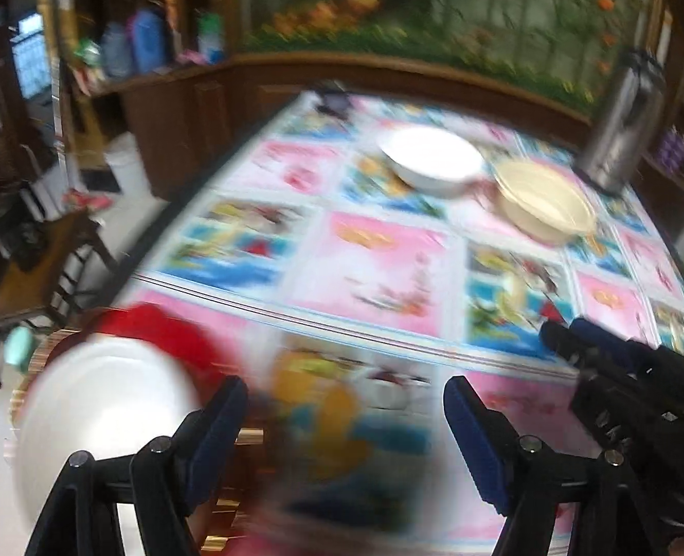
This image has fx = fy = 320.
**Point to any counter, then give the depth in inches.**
381,264, 11.3 inches

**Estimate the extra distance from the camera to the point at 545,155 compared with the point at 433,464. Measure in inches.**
About 12.7 inches

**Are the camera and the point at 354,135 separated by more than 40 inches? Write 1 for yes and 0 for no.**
0

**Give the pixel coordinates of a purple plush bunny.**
Not in frame

